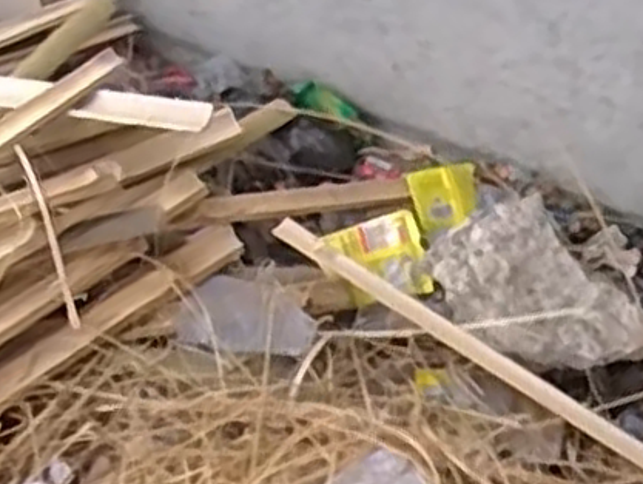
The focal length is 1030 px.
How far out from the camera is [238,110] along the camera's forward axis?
1.301 m

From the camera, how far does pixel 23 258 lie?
3.287ft

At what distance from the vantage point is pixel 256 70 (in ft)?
4.248

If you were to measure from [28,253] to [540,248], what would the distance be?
53.7cm

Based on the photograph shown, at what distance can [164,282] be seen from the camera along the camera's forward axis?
3.560 feet

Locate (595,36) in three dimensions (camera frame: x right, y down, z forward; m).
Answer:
(0.294, -0.221, 1.110)

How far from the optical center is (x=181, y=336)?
42.27 inches

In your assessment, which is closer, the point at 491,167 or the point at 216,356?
the point at 216,356

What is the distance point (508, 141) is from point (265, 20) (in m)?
0.330

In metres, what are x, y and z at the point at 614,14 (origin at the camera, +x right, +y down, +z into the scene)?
(0.307, -0.239, 1.087)

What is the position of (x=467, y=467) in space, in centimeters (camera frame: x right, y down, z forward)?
(13.7, 21.1, 97.7)

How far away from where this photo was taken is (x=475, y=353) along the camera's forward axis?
43.00 inches

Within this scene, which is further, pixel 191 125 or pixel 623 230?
pixel 623 230

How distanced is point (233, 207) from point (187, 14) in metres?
0.323

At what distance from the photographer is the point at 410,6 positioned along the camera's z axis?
3.837 feet

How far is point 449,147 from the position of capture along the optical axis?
1262 millimetres

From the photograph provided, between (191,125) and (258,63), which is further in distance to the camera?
(258,63)

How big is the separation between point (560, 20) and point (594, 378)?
1.266 ft

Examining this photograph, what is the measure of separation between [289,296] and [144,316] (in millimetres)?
159

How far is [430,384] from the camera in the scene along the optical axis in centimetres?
110.2

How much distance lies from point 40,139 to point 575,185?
2.045 feet
